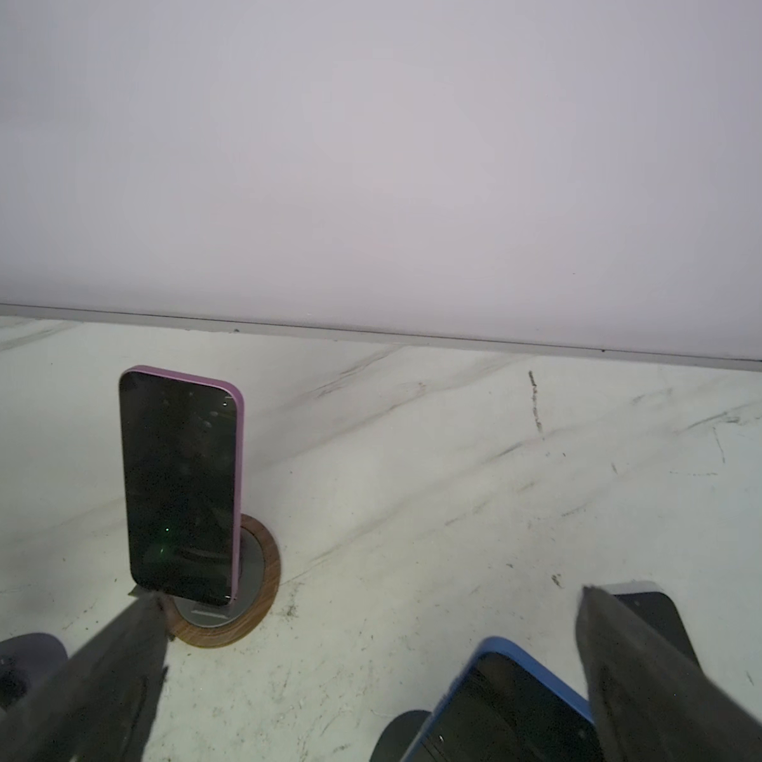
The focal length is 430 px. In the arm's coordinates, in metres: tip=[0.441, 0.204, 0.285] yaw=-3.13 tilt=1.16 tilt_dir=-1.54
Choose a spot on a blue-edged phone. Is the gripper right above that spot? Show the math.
Blue-edged phone: at (510, 712)
Where the gripper would land: (375, 712)
Error right in the image ~ 0.054 m
Error up in the image ~ -0.009 m
Image right, in the arm's axes = (cos(yaw), sin(yaw)) = (cos(-3.13), sin(-3.13)) = (-1.000, -0.012)
Image up, in the arm's axes = (-sin(yaw), cos(yaw)) = (0.012, -1.000)
Move = error right * image right + error up * image up = 0.054 * (-1.000, -0.012) + (-0.009) * (0.012, -1.000) = (-0.054, 0.008) m
Target = tip + move = (0.441, 0.204) + (-0.054, 0.008) = (0.387, 0.212) m
Length of the move = sqrt((-0.054)**2 + 0.008**2) = 0.055 m
Lined up (within 0.02 m)? 0.055 >= 0.02, so no
